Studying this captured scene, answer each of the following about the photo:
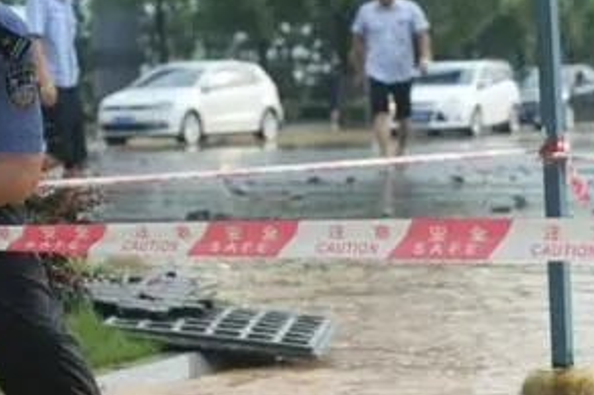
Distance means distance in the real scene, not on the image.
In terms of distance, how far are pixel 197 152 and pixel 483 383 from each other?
79.2 ft

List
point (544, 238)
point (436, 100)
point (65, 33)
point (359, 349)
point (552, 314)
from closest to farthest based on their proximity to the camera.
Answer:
point (544, 238) < point (552, 314) < point (359, 349) < point (65, 33) < point (436, 100)

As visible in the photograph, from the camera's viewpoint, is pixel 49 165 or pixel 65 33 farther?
pixel 65 33

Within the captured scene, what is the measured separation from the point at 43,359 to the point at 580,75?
4383 centimetres

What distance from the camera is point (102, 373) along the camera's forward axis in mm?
7903

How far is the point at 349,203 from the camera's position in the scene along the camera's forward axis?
1639 centimetres

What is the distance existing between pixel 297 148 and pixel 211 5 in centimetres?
2043

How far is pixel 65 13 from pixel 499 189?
5.90 metres

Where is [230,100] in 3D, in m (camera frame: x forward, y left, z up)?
(37.25, 1.26, 1.83)

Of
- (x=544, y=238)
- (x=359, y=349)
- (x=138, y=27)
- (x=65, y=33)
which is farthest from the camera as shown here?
(x=138, y=27)

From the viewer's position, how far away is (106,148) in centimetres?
3479

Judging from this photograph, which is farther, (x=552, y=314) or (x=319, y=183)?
(x=319, y=183)

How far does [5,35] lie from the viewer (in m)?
5.00

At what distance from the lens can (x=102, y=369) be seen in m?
7.96

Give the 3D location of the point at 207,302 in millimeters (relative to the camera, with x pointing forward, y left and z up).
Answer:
(9370, 423, -499)

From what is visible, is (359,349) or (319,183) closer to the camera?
(359,349)

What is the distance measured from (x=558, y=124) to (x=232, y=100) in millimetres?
30173

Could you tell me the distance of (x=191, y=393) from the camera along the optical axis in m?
7.73

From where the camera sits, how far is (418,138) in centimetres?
3936

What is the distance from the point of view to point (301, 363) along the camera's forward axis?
835 centimetres

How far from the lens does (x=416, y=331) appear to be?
9.07 meters

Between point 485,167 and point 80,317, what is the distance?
14.5 metres

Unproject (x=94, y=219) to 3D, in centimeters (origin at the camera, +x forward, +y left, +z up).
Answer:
(1024, 105, -11)
